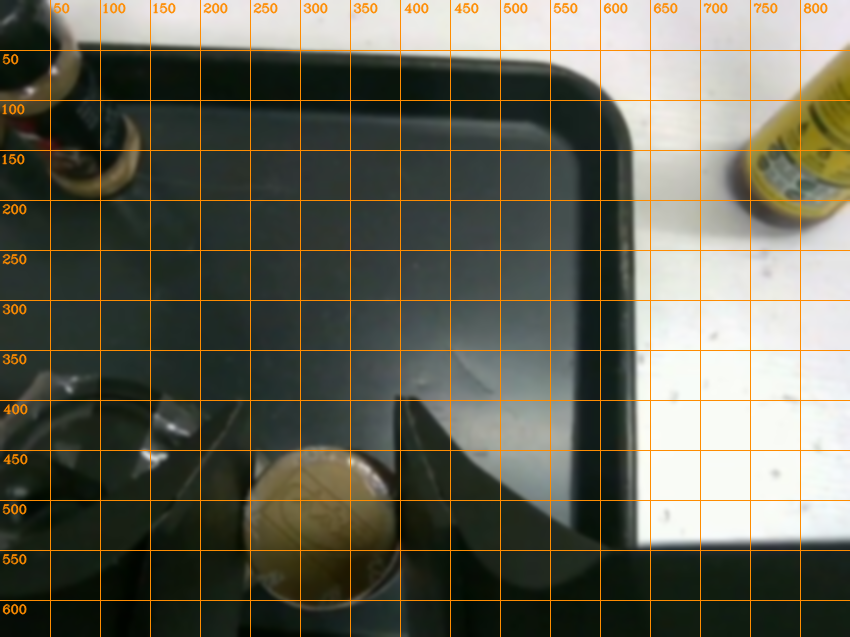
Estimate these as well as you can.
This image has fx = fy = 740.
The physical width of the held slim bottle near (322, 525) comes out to 0.026 m.
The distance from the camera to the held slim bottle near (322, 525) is 0.123 m.
